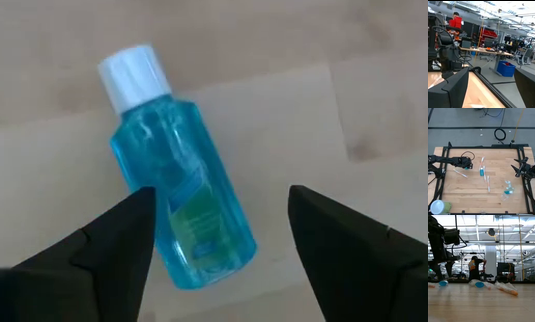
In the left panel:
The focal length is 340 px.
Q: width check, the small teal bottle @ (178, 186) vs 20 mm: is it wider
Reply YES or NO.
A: YES
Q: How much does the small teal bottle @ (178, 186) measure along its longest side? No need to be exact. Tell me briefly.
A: My estimate is 97 mm.
